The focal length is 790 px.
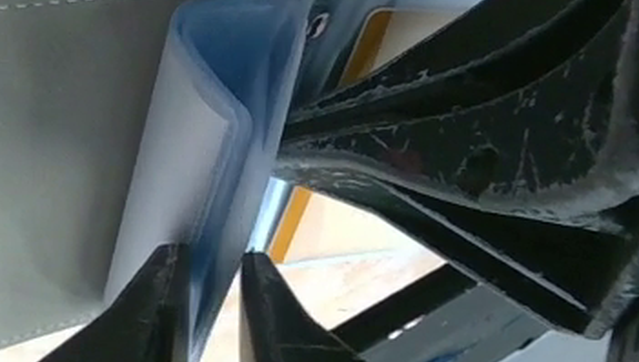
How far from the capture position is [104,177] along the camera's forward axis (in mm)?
174

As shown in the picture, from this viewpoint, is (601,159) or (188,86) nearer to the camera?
(601,159)

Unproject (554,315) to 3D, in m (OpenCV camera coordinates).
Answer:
(0.046, 0.027, 0.165)

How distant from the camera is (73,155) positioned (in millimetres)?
162

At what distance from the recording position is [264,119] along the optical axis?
144 millimetres

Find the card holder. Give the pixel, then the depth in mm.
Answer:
(26, 184), 160 mm

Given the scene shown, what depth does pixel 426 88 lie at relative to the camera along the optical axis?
141mm

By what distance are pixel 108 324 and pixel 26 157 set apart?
69 millimetres

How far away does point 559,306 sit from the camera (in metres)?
0.16

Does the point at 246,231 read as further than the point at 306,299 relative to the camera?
No

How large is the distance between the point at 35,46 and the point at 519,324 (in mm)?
348

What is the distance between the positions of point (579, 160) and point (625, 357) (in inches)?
2.23

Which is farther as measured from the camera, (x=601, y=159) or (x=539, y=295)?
(x=539, y=295)

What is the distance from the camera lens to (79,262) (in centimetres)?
19.1

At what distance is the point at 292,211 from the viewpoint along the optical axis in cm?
22.8

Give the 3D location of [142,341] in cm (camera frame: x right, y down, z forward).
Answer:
(-2.1, 1.9, 9.3)

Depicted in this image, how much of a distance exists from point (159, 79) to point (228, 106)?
25 mm

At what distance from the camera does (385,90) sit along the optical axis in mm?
150
